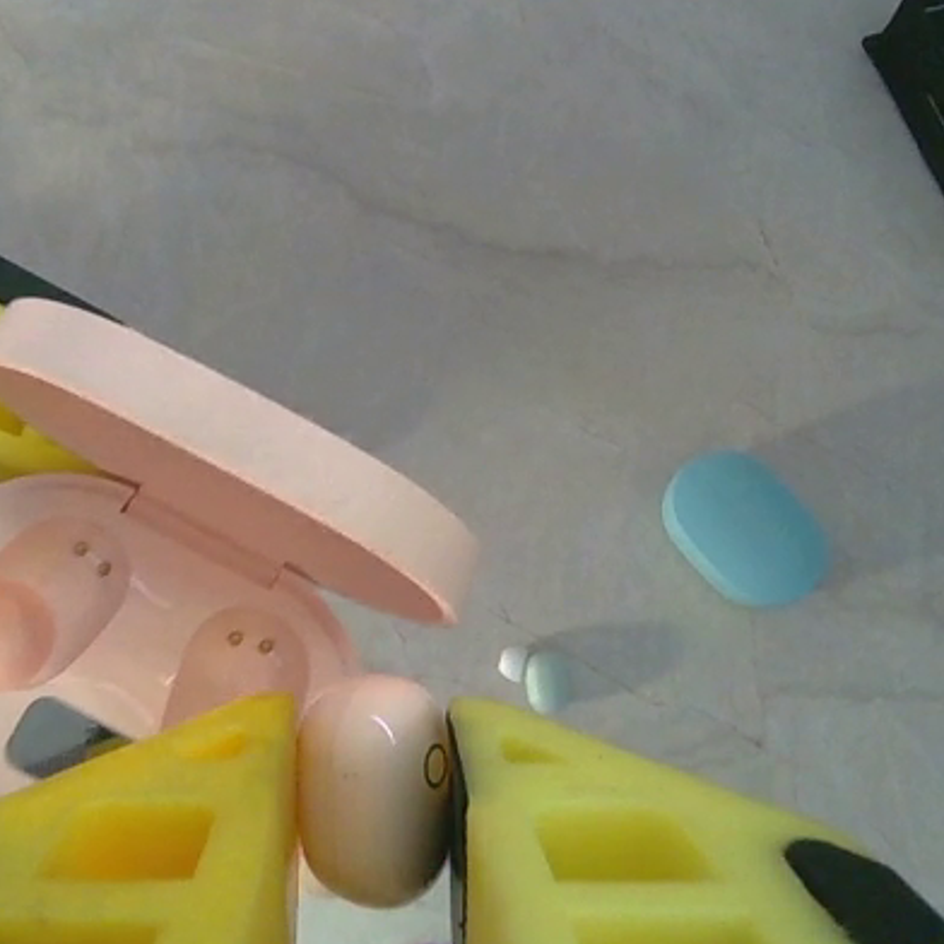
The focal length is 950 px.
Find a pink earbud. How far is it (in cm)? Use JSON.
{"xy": [372, 803], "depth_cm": 8.3}
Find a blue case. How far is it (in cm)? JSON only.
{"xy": [745, 528], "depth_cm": 33.2}
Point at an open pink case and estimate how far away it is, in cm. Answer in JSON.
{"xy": [80, 632], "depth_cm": 11.0}
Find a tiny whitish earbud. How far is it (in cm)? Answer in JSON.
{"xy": [538, 675], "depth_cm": 33.3}
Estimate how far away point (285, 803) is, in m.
0.073
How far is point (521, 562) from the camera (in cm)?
35.9
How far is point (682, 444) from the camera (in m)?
0.370
